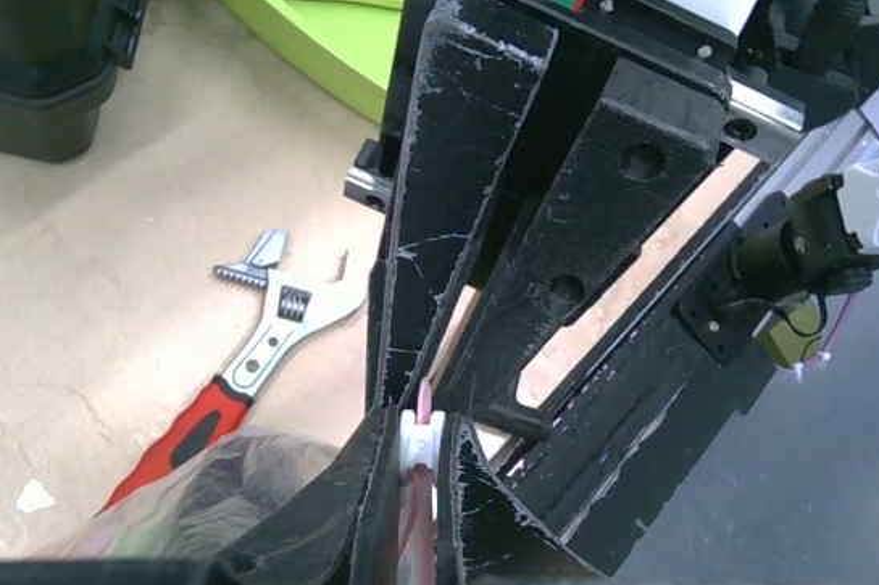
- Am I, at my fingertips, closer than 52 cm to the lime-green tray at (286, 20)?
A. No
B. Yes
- B.
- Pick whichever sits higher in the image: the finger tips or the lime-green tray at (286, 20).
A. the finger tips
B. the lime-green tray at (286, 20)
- B.
